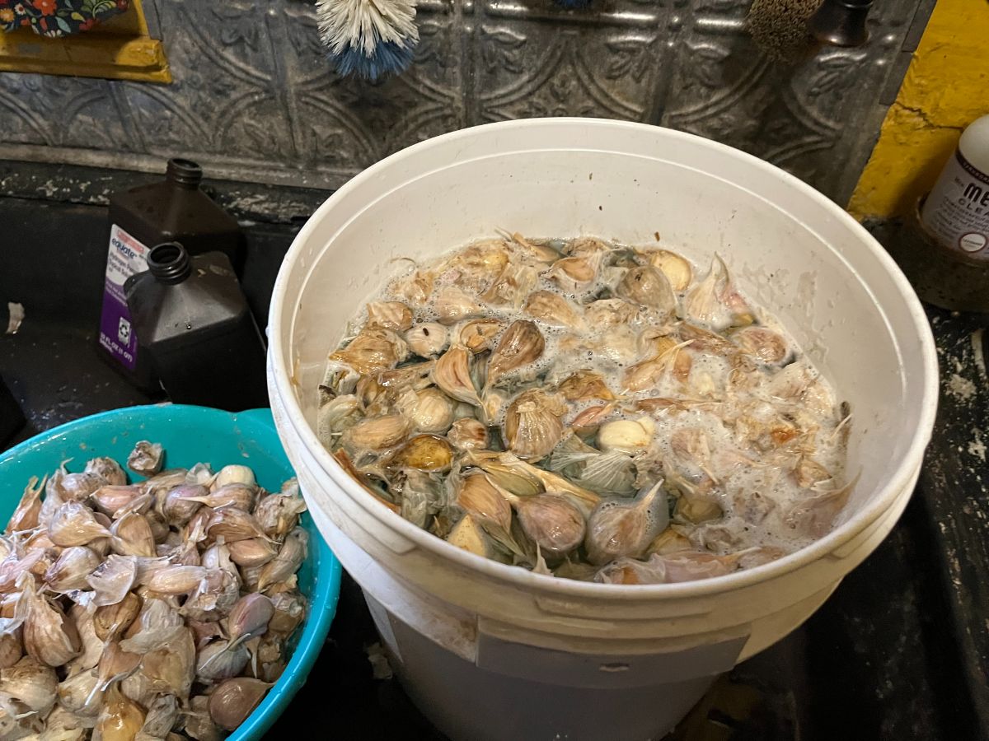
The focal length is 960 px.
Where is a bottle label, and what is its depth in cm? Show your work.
Pixel: (115, 296)
Opposite edges: (118, 361), (123, 229)
Size in the image = √((123 − 118)² + (361 − 229)²) = 132 px
True size ≈ 9.5 cm
Depth = focal length × true size / size in the image = 960 × 9.5 / 132 = 69.1 cm
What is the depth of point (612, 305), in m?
0.53
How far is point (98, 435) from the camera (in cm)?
58.6
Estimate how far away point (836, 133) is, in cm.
59.8
